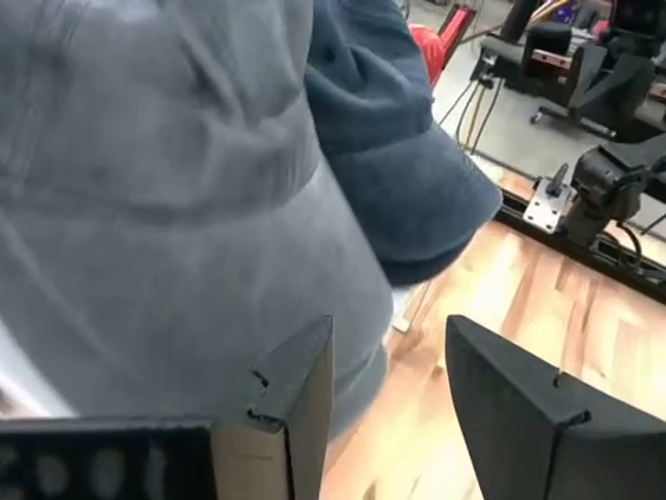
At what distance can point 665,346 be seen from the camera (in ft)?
1.95

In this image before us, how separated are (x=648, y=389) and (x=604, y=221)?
0.24 meters

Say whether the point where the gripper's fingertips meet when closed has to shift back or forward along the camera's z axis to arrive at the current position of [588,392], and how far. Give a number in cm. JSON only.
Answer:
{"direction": "back", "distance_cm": 4.3}

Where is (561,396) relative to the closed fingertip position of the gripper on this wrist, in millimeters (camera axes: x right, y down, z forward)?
(19, 2, -45)

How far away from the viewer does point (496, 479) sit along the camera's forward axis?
7.7cm

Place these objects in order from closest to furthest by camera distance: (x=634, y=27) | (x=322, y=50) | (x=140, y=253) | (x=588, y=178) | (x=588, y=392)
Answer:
(x=588, y=392) < (x=140, y=253) < (x=322, y=50) < (x=634, y=27) < (x=588, y=178)

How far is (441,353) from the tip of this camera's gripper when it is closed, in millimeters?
430

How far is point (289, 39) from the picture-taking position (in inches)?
7.26

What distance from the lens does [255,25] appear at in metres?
0.17

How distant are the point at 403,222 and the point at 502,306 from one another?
36.9cm

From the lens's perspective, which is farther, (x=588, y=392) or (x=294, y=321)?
(x=294, y=321)

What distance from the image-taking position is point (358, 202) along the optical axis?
0.936ft

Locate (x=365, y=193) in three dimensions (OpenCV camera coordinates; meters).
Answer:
(0.021, -0.035, 0.282)

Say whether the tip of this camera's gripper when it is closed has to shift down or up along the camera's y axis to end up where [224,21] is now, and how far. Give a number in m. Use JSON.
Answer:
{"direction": "up", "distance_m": 0.101}

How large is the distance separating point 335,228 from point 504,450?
158 millimetres

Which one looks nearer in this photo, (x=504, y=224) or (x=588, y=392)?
(x=588, y=392)

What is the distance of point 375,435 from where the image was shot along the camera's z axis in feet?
1.38

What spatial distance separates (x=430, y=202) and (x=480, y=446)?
219mm

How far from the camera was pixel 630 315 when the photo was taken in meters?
0.63

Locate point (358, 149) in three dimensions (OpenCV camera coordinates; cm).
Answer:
(1.6, -6.3, 28.0)

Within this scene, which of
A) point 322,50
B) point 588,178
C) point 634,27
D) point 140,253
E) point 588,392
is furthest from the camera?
point 588,178

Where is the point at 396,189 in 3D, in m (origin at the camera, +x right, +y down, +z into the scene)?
(0.040, -0.038, 0.283)

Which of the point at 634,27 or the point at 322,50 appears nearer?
the point at 322,50

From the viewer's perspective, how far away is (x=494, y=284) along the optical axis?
0.63 metres

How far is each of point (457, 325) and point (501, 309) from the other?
1.747 ft

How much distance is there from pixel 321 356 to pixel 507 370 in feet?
0.11

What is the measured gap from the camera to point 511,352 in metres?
0.08
